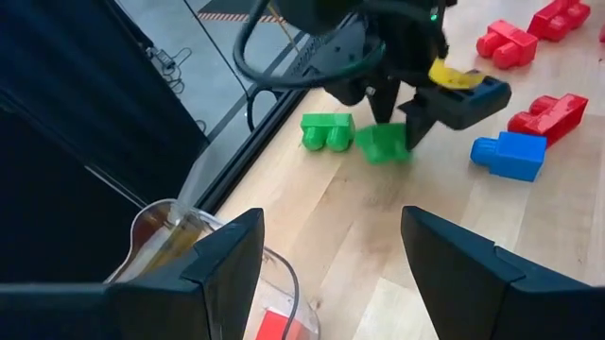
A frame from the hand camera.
For a two-finger grasp, how wide is the blue block seen at (x=511, y=154), in centimetres?
Answer:
4.2 cm.
So how far is the green block seen at (x=328, y=127) from the blue block seen at (x=511, y=154), in centimetres?
Answer:
19.2 cm.
